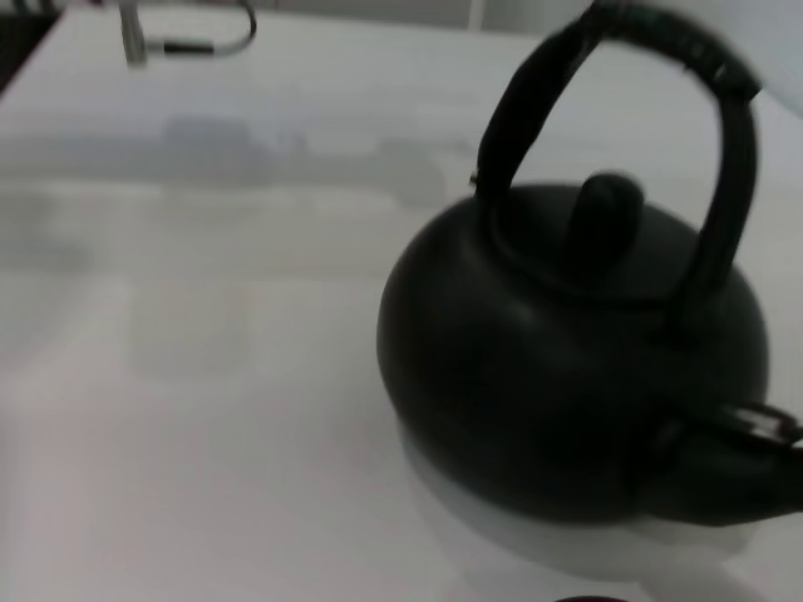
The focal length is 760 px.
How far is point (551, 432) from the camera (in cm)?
21.9
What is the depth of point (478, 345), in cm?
22.8
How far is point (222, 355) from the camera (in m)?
0.31
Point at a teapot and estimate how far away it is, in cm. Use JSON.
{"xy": [565, 363], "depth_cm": 21.6}
